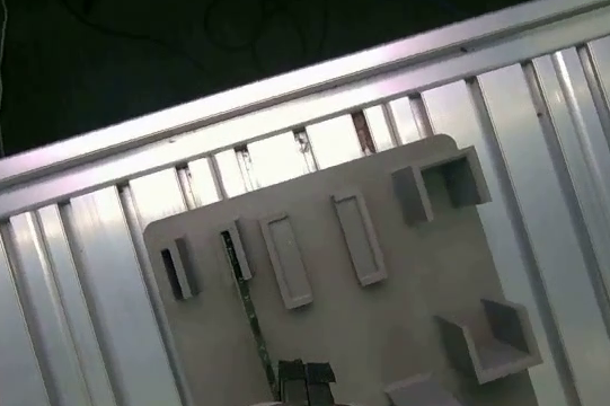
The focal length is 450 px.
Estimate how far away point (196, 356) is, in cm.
27.8
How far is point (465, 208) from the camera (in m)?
0.28
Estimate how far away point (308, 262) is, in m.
0.28
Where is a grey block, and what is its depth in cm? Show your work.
Pixel: (352, 212)
Edges: (345, 191), (375, 282)
Size in pixels = sqrt((375 - 345)**2 + (282 - 191)**2) = 96 px
True size ~ 5.8 cm
Distance = focal length * true size / size in pixels = 450 * 5.8 / 96 = 27.2 cm
